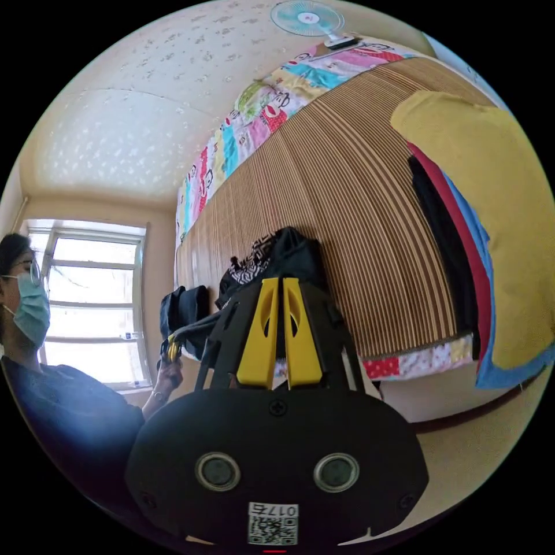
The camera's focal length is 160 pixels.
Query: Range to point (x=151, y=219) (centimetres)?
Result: ~129.6 centimetres
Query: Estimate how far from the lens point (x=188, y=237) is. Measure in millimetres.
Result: ~909 millimetres
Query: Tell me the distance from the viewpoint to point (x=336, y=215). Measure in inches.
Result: ~12.0 inches
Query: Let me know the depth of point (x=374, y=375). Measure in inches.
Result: ~10.0 inches
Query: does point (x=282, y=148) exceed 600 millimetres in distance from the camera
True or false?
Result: false
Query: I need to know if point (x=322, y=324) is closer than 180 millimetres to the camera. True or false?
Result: true
